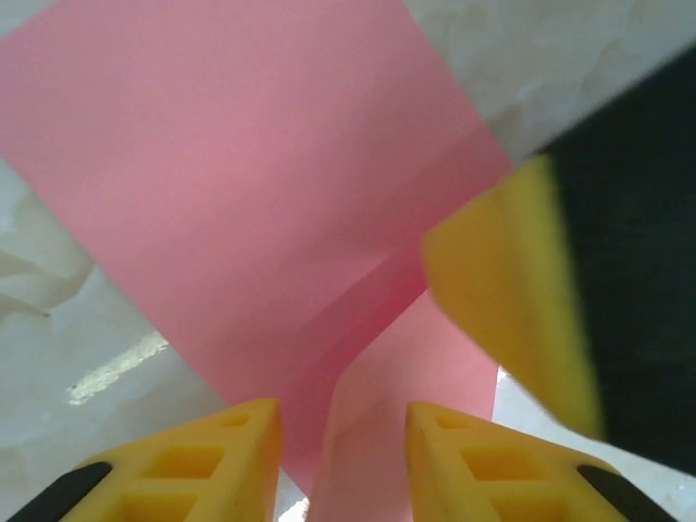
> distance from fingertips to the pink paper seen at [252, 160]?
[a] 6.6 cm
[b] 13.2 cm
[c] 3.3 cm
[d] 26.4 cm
[a]
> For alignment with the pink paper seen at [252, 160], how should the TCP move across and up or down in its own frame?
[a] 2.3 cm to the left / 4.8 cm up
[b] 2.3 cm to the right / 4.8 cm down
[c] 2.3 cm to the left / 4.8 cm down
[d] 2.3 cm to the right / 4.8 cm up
[a]
